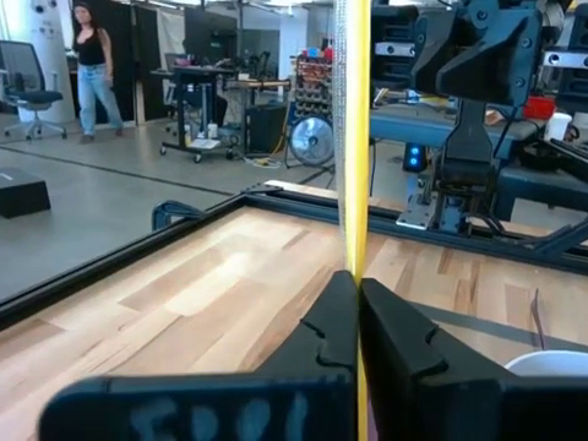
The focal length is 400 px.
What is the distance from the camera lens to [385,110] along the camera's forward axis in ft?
3.387

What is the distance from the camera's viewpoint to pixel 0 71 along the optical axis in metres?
4.506

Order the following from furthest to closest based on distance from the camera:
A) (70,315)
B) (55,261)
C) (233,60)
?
(233,60) → (55,261) → (70,315)

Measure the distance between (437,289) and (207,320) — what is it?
0.274 m

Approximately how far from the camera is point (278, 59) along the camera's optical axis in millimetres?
4807

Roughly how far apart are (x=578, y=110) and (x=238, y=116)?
4.689 metres

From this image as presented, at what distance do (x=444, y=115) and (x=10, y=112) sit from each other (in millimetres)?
5642

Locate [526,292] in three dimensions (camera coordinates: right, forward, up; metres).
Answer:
(0.293, 0.476, -0.091)

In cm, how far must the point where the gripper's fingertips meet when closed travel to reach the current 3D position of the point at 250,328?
31.0

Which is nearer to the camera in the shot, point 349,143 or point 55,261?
point 349,143

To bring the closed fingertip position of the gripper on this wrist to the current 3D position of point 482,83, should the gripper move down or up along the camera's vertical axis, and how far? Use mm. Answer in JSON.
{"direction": "up", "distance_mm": 106}

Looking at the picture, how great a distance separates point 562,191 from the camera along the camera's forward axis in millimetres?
767

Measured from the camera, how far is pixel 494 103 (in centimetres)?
25.3

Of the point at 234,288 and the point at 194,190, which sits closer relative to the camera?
the point at 234,288

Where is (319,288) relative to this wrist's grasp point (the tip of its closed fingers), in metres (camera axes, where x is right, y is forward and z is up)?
(0.012, 0.366, -0.061)

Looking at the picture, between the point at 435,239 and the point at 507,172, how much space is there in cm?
36.5

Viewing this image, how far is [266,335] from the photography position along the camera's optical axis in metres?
0.391

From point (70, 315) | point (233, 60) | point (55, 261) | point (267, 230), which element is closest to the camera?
point (70, 315)

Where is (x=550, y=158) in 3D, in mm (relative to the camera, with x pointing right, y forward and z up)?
(575, 843, 139)

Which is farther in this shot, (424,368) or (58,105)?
(58,105)

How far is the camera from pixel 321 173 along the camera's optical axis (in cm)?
382.3

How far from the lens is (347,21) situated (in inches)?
3.89

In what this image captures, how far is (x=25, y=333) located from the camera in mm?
385

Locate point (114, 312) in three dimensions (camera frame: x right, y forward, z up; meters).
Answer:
(-0.182, 0.419, -0.095)

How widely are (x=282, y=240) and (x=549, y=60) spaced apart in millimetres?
422

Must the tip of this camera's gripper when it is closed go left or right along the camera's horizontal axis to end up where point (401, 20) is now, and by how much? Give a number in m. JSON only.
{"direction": "right", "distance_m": 0.064}

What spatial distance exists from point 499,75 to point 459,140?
0.322 metres
